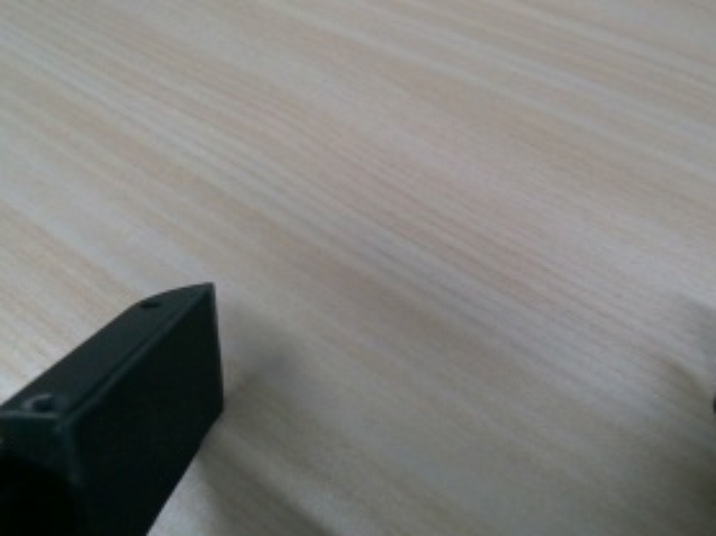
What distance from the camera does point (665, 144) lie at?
0.120 m

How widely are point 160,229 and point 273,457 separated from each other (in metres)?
0.054

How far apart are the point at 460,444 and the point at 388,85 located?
8.5 centimetres

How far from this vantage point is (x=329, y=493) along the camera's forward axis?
0.302 ft

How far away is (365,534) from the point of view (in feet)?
0.291

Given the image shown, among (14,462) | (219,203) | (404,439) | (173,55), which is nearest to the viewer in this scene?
(14,462)

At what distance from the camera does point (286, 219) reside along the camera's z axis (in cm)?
11.9

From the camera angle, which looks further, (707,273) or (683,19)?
(683,19)

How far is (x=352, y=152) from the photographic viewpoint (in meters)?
0.126

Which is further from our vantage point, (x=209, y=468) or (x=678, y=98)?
(x=678, y=98)

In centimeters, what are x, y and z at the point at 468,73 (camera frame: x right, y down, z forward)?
(2.7, -4.8, 13.5)

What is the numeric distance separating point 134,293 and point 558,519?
0.286 ft

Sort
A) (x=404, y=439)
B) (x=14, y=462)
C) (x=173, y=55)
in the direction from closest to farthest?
(x=14, y=462) < (x=404, y=439) < (x=173, y=55)

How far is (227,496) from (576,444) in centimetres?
5.9

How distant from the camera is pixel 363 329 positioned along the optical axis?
0.105m

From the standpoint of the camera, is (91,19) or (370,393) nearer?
(370,393)

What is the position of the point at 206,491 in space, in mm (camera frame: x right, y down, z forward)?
(-25, 37, 94)

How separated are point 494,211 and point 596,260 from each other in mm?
23

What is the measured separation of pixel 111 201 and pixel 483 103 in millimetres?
86

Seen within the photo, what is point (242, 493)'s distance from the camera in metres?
0.093

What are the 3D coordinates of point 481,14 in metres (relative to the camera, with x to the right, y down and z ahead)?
(0.033, -0.067, 0.145)

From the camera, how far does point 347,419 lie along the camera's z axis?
0.320ft

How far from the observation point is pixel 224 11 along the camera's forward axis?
0.152 m
